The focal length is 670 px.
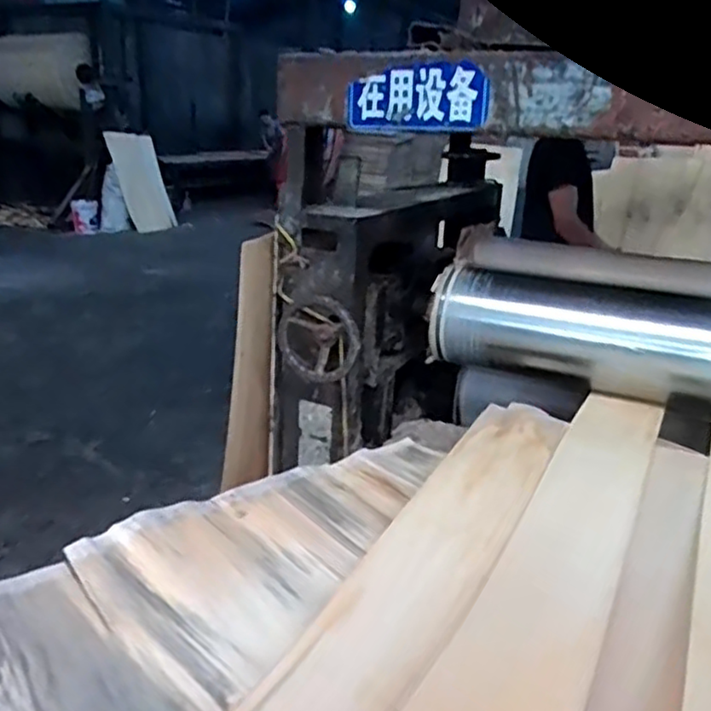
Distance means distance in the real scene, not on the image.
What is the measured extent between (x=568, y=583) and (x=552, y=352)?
55.1cm

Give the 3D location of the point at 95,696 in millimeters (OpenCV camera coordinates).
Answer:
(-265, 349, 687)

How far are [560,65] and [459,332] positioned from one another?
0.511 metres

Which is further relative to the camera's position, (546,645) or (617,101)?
(617,101)

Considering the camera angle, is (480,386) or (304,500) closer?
(304,500)

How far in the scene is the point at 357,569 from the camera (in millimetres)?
839

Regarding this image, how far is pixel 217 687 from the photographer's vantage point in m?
0.720

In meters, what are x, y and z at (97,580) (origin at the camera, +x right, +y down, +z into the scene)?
(-0.316, 0.275, 0.825)

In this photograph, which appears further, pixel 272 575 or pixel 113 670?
pixel 272 575

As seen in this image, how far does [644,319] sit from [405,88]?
0.592 meters

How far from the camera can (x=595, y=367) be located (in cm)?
123.8

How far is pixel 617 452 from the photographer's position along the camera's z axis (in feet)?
3.433

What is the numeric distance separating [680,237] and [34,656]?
2.475 metres

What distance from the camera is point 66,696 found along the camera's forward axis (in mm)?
683

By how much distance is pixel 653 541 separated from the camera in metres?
0.865

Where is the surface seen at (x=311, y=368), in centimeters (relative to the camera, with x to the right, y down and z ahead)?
(-8.1, 2.4, 124.6)

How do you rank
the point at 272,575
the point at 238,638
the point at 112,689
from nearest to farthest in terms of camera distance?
the point at 112,689
the point at 238,638
the point at 272,575

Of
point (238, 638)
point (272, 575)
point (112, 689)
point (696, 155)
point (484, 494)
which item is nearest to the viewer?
point (112, 689)

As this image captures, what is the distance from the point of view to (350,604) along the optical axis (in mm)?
782

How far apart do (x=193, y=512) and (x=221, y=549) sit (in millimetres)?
87

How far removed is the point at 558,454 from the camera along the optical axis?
1.042 metres

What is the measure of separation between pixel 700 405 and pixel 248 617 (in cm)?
84.4

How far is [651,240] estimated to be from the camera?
2563 mm
